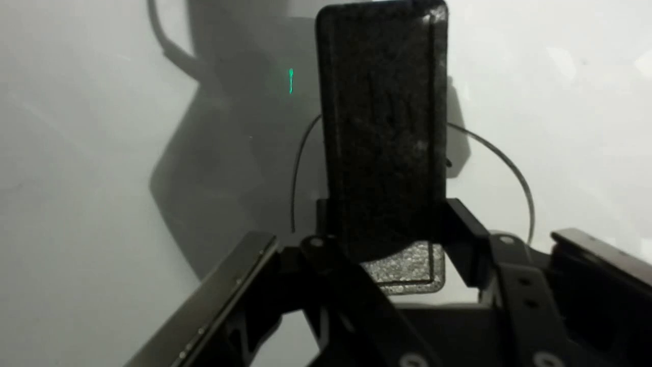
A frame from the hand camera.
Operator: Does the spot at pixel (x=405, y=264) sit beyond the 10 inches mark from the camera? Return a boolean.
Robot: False
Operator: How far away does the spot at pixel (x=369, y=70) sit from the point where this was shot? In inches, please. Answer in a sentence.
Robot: The distance between the lens and the spot at pixel (x=369, y=70) is 5.7 inches.
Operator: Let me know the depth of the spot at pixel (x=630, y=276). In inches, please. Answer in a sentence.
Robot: Looking through the camera, the spot at pixel (x=630, y=276) is about 4.1 inches away.
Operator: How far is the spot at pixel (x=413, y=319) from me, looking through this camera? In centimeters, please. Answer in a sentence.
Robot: The distance between the lens and the spot at pixel (x=413, y=319) is 9.1 centimeters.
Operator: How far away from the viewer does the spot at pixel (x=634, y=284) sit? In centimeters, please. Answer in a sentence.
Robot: In this image, the depth of the spot at pixel (x=634, y=284) is roughly 10.2 centimeters.
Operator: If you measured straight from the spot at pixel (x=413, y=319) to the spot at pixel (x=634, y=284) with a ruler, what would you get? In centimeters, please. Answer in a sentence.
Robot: The vector from the spot at pixel (x=413, y=319) to the spot at pixel (x=634, y=284) has a length of 6.3 centimeters.
